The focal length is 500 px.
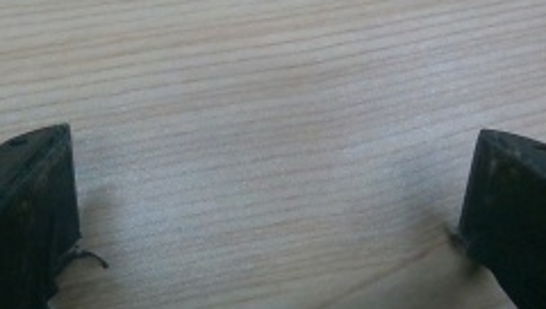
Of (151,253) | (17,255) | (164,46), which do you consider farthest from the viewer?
(164,46)

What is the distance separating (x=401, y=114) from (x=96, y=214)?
7.5cm

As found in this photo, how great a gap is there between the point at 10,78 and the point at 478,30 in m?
0.122

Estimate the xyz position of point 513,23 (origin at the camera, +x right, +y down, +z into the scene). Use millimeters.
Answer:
(64, -35, 138)

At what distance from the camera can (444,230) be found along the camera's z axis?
11.2cm

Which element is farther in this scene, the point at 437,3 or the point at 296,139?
the point at 437,3

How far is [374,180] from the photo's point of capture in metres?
0.115

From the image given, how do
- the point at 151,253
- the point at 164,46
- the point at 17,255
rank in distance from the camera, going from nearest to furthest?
the point at 17,255 < the point at 151,253 < the point at 164,46

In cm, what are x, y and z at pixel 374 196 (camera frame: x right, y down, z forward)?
(2.2, 0.9, 11.4)

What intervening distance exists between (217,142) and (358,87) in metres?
0.038

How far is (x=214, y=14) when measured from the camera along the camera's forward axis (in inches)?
5.12

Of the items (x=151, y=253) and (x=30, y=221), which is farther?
(x=151, y=253)

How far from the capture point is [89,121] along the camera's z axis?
0.114 m

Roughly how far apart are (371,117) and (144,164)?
0.055 meters

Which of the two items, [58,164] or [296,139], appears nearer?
[58,164]

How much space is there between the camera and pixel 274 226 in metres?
0.109

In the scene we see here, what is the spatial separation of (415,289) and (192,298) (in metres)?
0.046

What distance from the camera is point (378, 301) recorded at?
0.105 meters

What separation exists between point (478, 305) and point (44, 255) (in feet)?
0.281

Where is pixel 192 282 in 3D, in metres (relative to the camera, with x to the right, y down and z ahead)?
(-0.017, 0.027, 0.102)

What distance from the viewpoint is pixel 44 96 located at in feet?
0.378

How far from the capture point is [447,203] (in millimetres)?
115

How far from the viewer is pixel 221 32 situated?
12.8cm
